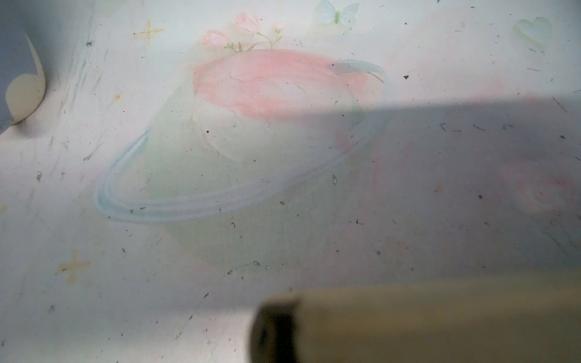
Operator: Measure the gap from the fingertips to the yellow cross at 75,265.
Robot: approximately 177 mm
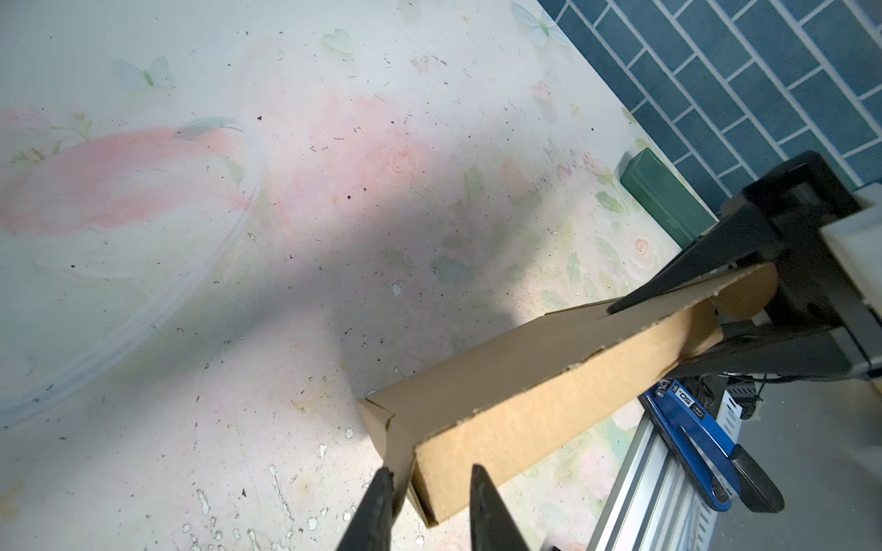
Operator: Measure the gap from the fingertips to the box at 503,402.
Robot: approximately 50 mm
